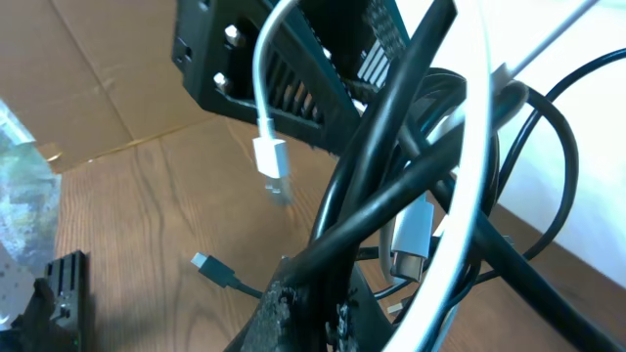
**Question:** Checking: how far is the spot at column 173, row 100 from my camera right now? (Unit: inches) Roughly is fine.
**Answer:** 36in

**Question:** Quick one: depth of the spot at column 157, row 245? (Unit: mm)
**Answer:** 629mm

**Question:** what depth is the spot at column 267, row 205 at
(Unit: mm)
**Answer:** 679mm

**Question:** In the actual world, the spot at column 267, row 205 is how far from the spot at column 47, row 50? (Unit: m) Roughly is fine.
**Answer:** 0.62m

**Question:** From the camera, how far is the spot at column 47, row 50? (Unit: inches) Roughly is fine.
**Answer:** 28in

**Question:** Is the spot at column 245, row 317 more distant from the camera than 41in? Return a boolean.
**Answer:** False

